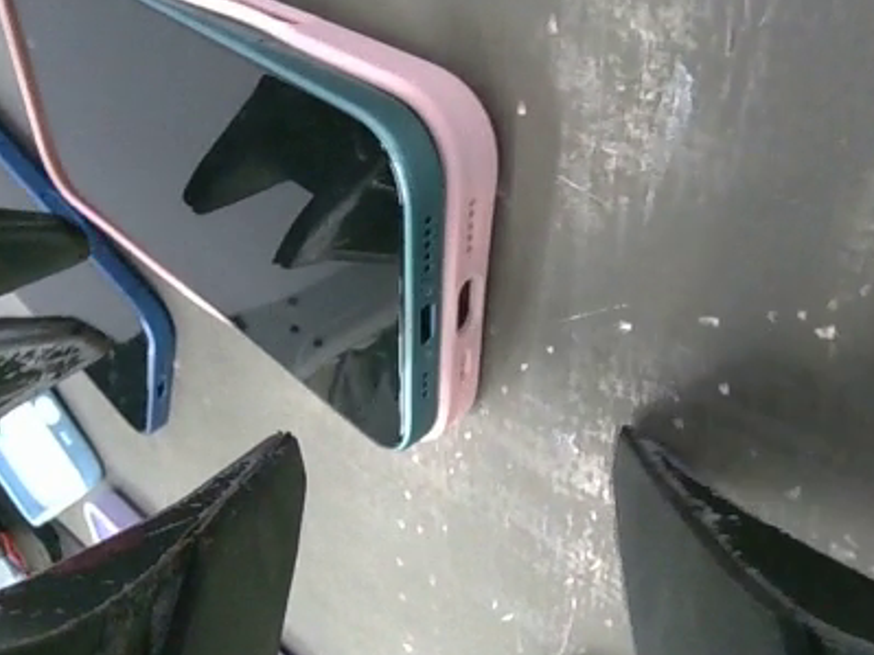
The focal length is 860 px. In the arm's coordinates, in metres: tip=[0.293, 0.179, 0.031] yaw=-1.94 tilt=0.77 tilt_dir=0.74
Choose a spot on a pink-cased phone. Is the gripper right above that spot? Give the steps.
Pink-cased phone: pixel (441, 99)
Going straight down, the gripper lands at: (531, 400)
Gap right in the picture ~ -0.013 m
Gap up in the picture ~ 0.057 m
Picture right, in the arm's axes = (cos(yaw), sin(yaw)) = (cos(-1.94), sin(-1.94)) = (-0.361, -0.933)
Picture up, in the arm's axes = (-sin(yaw), cos(yaw)) = (0.933, -0.361)
Move = gap right * picture right + gap up * picture up = -0.013 * (-0.361, -0.933) + 0.057 * (0.933, -0.361) = (0.058, -0.008) m
New position = tip + move = (0.293, 0.179) + (0.058, -0.008) = (0.351, 0.171) m
Length of the move = sqrt(0.058**2 + (-0.008)**2) = 0.059 m
Lined up (within 0.02 m)? 0.059 >= 0.02, so no
